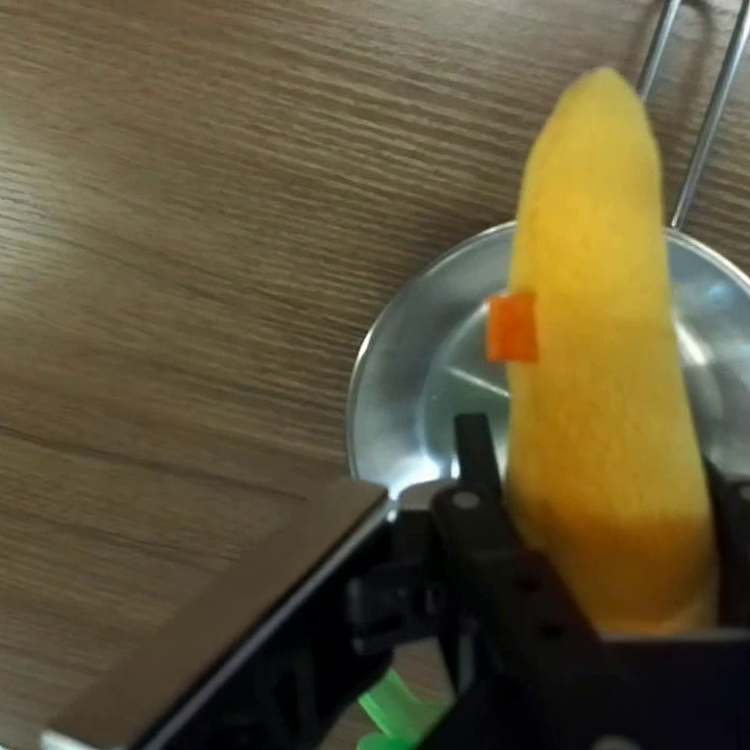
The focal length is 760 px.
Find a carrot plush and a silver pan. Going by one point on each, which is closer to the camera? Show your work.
Carrot plush: at (604, 472), depth ≈ 12.0 cm
Silver pan: at (424, 373), depth ≈ 25.1 cm
Depths: 12.0 < 25.1
Answer: carrot plush
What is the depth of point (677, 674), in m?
0.089
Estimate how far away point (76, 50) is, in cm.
24.5
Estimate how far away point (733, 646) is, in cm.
9.1
